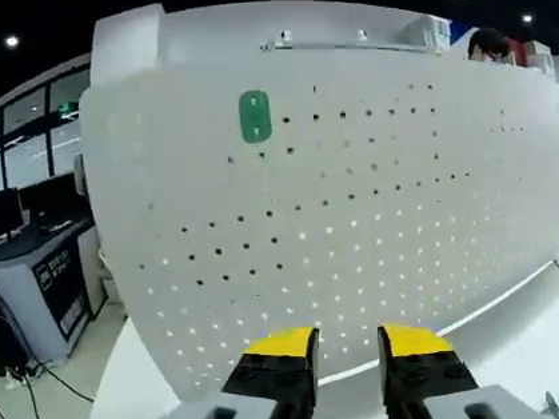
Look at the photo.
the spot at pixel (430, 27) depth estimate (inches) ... 81.8
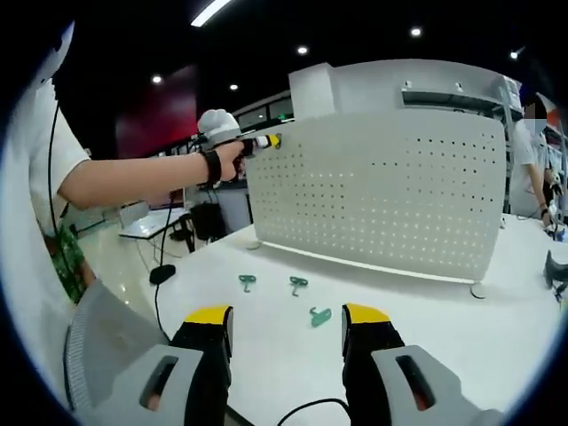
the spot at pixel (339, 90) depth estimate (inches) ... 92.5
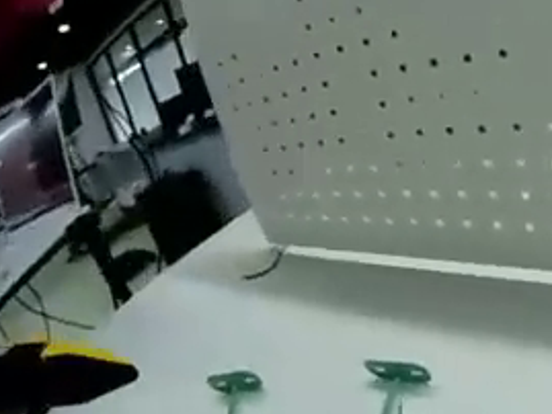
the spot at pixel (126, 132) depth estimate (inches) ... 234.8
